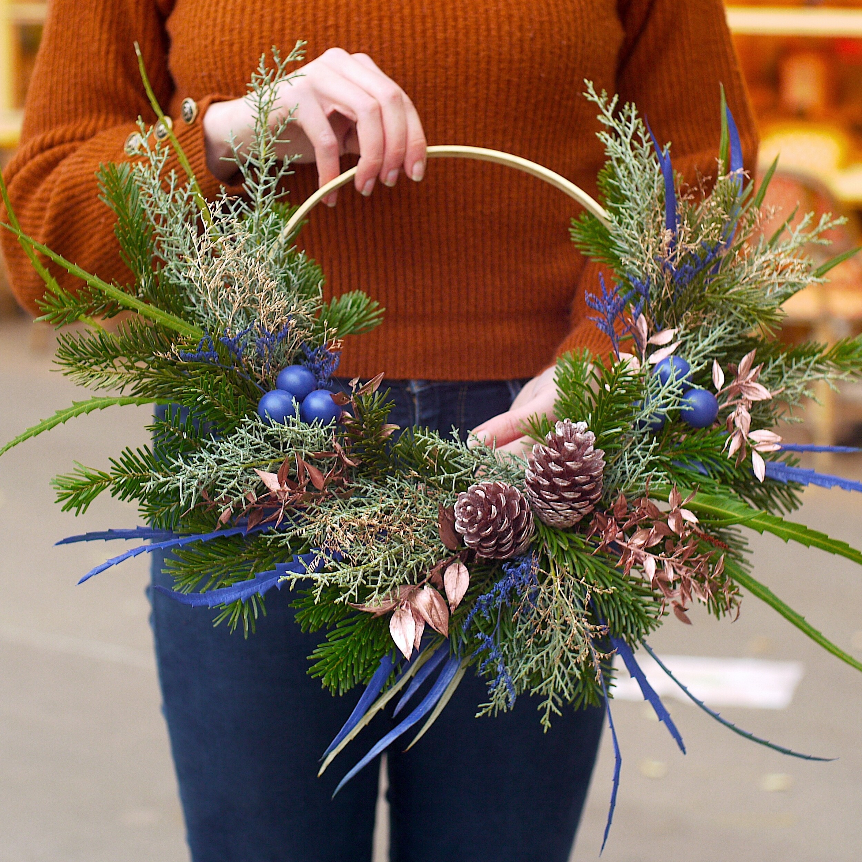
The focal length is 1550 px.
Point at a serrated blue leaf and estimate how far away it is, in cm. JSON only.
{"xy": [170, 545], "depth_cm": 96.0}
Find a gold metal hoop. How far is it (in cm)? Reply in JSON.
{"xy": [462, 154], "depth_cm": 103.0}
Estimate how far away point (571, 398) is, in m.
0.970
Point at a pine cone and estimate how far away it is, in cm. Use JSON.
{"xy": [564, 475], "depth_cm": 93.3}
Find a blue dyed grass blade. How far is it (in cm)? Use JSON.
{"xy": [730, 723], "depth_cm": 98.3}
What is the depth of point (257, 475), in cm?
95.2
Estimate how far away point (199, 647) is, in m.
1.104
